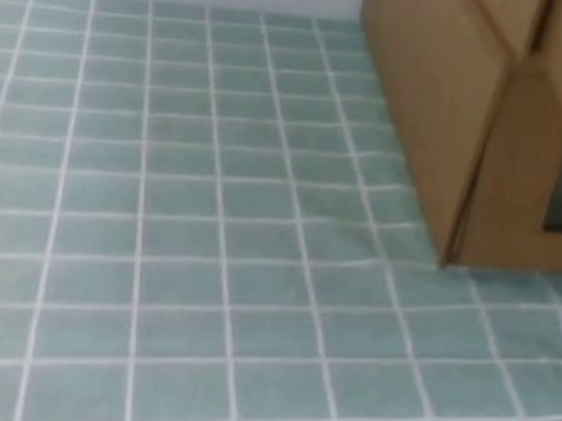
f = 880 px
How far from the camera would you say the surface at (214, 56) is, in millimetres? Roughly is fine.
695

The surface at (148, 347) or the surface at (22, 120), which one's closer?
surface at (148, 347)

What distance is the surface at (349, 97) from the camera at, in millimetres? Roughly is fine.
670

